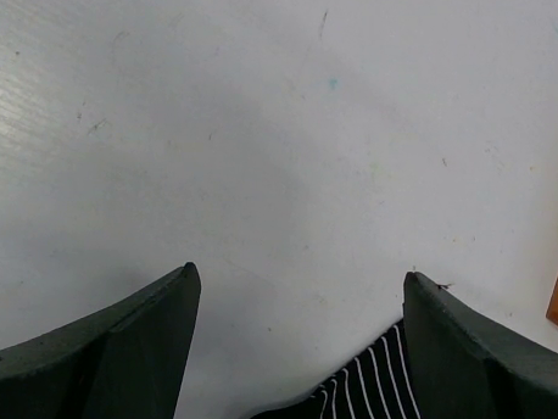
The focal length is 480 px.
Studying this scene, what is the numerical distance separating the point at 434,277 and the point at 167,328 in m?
0.24

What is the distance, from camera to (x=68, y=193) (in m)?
0.20

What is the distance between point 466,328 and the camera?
93mm

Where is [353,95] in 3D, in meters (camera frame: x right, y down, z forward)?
(0.044, -0.066, 0.275)

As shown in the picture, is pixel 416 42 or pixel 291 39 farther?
pixel 416 42

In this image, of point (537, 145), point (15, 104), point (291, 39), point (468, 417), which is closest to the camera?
point (468, 417)

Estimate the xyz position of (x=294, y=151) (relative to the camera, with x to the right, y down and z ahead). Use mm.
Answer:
(9, -31, 256)

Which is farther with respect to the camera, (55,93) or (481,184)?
(481,184)

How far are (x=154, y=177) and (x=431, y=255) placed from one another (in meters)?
0.19

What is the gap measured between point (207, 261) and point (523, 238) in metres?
0.27

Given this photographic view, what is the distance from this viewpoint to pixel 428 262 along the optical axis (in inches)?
12.29

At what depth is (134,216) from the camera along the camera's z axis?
0.708ft

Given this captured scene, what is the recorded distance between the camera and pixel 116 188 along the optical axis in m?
0.21

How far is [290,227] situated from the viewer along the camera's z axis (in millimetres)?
257

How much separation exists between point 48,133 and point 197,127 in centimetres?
6.3

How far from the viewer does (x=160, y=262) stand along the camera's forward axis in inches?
8.74

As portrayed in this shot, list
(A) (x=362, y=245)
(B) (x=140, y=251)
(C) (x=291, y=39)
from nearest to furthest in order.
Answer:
(B) (x=140, y=251) < (C) (x=291, y=39) < (A) (x=362, y=245)

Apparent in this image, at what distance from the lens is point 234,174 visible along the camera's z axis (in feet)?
0.78

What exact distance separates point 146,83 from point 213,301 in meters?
0.11

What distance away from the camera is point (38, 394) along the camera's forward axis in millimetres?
68

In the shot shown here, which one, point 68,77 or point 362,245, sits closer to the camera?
point 68,77

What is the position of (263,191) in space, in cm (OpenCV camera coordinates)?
(-0.7, -0.9, 24.8)

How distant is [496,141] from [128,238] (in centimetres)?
27.0
